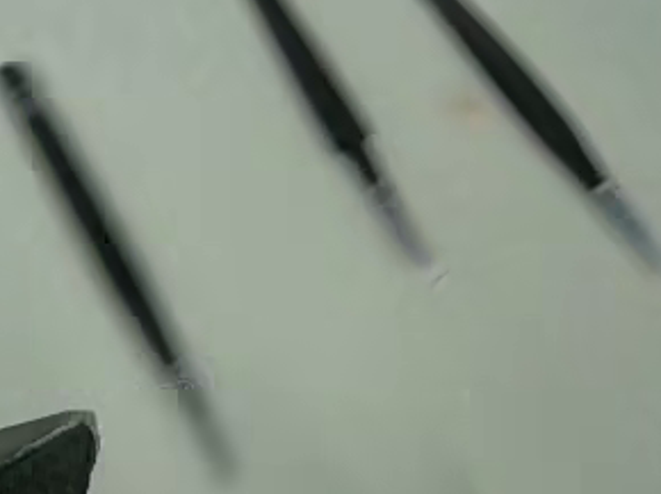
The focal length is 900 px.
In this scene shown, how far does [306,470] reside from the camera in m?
0.154

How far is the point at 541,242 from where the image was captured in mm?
198

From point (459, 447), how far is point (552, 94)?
0.359ft

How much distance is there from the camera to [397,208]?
0.202 metres

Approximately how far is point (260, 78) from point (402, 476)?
0.378ft

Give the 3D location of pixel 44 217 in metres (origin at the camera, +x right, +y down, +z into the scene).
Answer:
(-0.061, -0.006, 0.193)

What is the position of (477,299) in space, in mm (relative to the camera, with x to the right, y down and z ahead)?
(30, 11, 186)

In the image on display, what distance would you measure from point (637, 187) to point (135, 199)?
114mm

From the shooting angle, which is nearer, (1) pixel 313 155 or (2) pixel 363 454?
(2) pixel 363 454

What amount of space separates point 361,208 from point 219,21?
0.251ft

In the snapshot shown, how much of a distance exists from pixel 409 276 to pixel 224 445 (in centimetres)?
5.5

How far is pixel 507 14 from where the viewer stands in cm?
25.6

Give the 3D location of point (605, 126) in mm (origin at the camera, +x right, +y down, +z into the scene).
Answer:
(67, -29, 226)

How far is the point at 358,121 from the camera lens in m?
0.222

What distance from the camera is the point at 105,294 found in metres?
0.179

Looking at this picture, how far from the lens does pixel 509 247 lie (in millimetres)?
196

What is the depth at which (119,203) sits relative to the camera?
0.197 m

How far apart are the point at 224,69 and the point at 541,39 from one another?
0.280 ft

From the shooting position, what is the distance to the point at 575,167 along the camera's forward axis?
0.215 meters

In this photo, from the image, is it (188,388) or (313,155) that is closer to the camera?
(188,388)
